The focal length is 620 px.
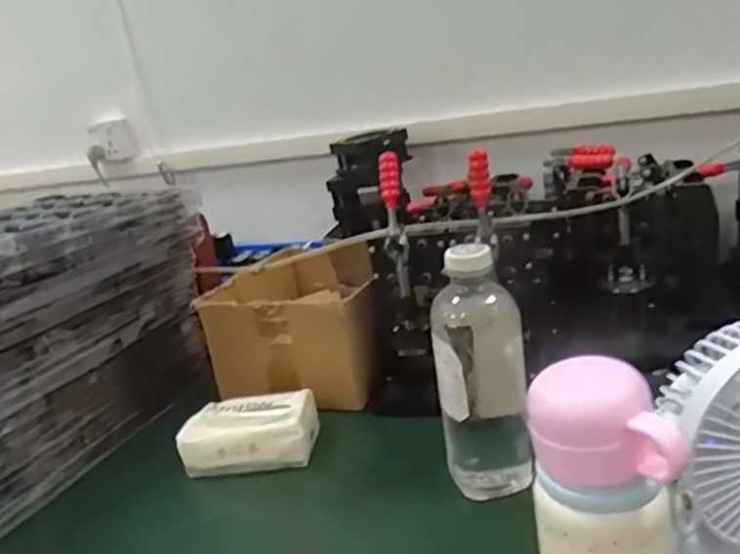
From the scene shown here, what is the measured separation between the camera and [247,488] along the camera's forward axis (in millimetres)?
681

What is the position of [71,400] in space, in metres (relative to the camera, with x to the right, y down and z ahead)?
(-0.354, 0.146, 0.738)

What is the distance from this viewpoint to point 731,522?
40.5 centimetres

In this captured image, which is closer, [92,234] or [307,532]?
[307,532]

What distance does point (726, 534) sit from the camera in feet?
1.334

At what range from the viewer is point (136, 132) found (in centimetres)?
136.3

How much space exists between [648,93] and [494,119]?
0.244 m

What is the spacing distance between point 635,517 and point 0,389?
24.23 inches

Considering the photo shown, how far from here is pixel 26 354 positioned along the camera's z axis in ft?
2.215

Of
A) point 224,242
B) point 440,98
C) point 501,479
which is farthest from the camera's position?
point 440,98

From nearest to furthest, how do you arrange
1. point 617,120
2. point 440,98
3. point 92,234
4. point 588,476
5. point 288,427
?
point 588,476 → point 288,427 → point 92,234 → point 617,120 → point 440,98

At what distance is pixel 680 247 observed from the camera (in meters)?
0.840

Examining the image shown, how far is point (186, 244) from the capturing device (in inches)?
35.39

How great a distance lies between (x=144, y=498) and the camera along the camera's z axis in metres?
0.690

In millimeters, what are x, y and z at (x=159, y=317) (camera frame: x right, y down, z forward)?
(-296, 57, 875)

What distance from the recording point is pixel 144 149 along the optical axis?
55.43 inches

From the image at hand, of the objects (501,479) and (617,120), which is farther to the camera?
(617,120)

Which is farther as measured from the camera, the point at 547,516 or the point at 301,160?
the point at 301,160

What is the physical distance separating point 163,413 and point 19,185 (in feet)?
3.602

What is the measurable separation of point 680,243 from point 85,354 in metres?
0.780

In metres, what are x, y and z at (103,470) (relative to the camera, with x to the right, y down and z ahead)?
(-0.311, 0.227, 0.728)

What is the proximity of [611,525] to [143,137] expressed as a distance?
51.54 inches

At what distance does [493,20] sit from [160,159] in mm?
885
